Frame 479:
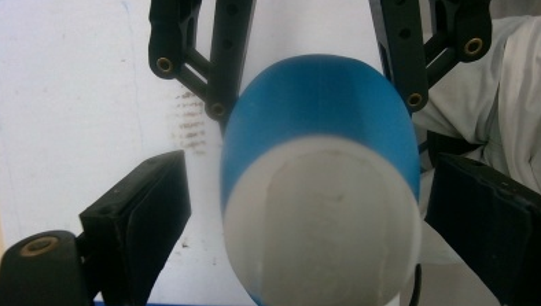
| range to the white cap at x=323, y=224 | 0.059 metres |
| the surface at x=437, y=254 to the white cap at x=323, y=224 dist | 0.516 metres |
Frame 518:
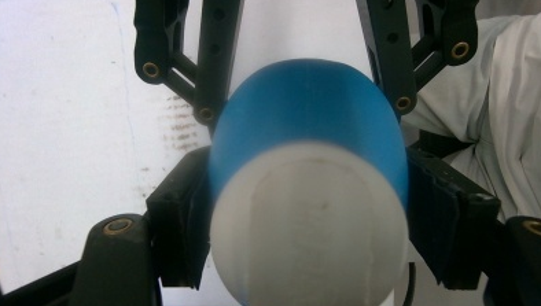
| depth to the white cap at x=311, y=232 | 0.065 metres |
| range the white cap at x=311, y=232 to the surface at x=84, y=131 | 0.368 metres |
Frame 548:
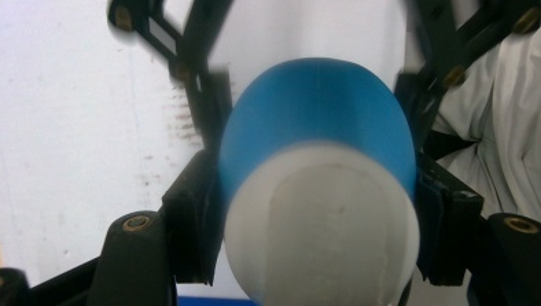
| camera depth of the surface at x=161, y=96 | 0.343 metres |
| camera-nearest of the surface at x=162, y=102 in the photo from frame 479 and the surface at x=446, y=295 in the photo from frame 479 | The surface at x=162, y=102 in the photo from frame 479 |
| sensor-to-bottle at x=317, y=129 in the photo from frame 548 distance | 0.070 metres |
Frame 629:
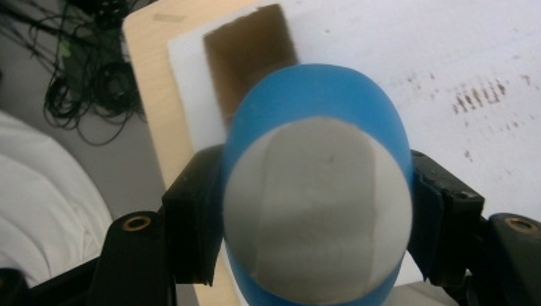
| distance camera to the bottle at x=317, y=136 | 0.067 metres |
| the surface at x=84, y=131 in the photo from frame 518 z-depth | 0.353 metres |
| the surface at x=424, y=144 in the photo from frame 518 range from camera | 0.553 metres |
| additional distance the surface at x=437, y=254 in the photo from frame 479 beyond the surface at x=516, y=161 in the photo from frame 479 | 0.077 metres |
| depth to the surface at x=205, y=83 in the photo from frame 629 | 0.529 metres |
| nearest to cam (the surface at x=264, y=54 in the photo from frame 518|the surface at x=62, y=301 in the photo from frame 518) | The surface at x=62, y=301 in the photo from frame 518 |
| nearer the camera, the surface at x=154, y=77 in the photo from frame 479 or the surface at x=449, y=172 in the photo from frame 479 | The surface at x=449, y=172 in the photo from frame 479 |
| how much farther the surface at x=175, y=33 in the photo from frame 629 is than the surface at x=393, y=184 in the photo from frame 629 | 0.489 metres |
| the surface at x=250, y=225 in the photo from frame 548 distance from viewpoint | 0.065 metres |
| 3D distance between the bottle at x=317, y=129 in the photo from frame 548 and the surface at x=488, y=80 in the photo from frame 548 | 0.465 metres |
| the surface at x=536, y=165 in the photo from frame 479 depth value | 0.386 metres |
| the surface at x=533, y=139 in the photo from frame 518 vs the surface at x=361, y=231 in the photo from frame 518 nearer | The surface at x=361, y=231 in the photo from frame 518 |
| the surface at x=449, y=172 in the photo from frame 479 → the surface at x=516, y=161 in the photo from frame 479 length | 0.404 metres |
